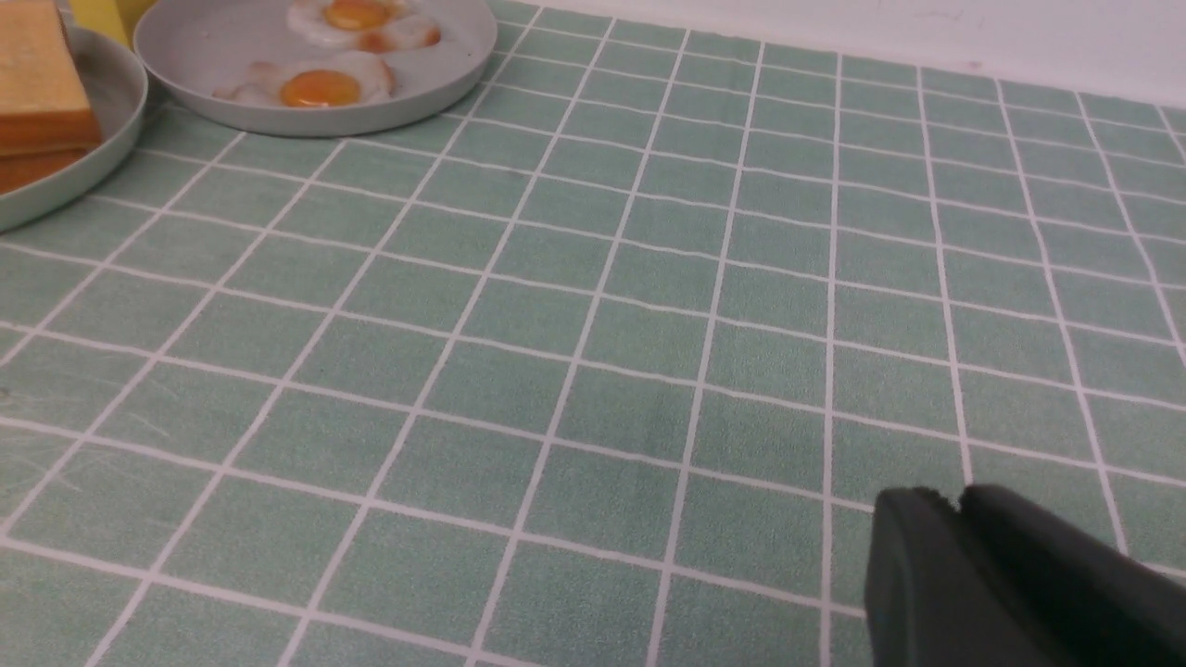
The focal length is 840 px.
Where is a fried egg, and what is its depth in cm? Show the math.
Pixel: (344, 29)
Edges: (288, 26), (438, 26)
Span in the image = 438 - 288 = 150 px
Actual span ≈ 8.6 cm
Depth = focal length * actual span / span in the image = 840 * 8.6 / 150 = 48.2 cm
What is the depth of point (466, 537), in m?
0.261
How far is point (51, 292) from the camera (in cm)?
32.4
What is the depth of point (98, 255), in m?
0.342
